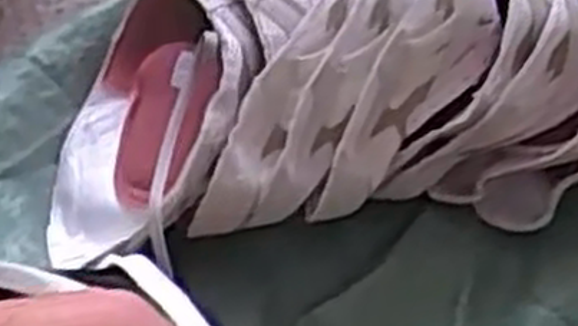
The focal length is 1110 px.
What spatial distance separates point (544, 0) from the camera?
708 mm

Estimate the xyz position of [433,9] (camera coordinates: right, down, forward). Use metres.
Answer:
(0.089, -0.094, 0.682)

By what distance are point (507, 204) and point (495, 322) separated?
0.254ft

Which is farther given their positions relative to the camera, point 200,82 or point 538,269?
point 538,269

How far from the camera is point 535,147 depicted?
74.2cm

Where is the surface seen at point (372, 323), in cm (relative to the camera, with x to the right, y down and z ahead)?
(5.4, 10.4, 73.2)

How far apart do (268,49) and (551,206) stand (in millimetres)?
222

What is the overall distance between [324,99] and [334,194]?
60mm

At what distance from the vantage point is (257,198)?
2.223 ft

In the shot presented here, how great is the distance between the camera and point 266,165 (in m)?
0.673

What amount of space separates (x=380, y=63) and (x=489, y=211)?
0.463 ft

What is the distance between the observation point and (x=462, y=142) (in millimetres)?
713

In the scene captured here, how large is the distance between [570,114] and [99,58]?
31.5 cm

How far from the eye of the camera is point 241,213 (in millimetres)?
683

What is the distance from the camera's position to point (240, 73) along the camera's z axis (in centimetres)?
65.7

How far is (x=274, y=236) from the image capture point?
73.3 centimetres

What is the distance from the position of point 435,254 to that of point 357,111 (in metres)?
0.125

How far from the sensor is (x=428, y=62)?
699mm

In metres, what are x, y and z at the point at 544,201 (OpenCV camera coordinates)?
(0.168, 0.025, 0.743)
